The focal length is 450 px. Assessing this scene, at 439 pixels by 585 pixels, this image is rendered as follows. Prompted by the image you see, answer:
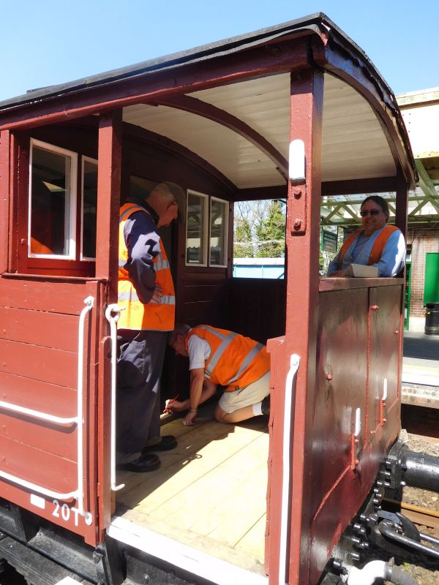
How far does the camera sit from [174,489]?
2.71 metres

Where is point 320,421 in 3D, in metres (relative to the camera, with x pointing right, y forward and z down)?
(0.44, 1.96, 0.57)

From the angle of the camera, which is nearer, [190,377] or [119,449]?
[119,449]

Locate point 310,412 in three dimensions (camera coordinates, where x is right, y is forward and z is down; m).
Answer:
(0.37, 1.81, 0.48)

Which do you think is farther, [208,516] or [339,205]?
[339,205]

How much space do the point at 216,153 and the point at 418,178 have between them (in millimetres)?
1846

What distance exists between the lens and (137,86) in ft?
6.75

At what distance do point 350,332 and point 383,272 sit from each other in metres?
1.29

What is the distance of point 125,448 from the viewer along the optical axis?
2.90 m

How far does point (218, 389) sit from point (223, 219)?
6.06 feet

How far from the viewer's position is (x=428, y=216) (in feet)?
41.8

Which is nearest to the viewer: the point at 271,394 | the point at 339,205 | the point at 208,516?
the point at 271,394

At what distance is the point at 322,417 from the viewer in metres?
1.99

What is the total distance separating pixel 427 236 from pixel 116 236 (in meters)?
16.2

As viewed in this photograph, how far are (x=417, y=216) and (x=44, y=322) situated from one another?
12.6 meters

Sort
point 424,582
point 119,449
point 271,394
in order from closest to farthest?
point 271,394, point 119,449, point 424,582

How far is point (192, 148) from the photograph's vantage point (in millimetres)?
4066

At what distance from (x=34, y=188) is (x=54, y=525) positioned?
2059 millimetres

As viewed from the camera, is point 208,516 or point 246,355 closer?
point 208,516

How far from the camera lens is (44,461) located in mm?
2393

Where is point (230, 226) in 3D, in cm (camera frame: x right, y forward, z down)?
(12, 502, -74)

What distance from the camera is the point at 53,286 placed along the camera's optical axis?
232cm

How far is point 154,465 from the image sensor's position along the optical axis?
2.96 m
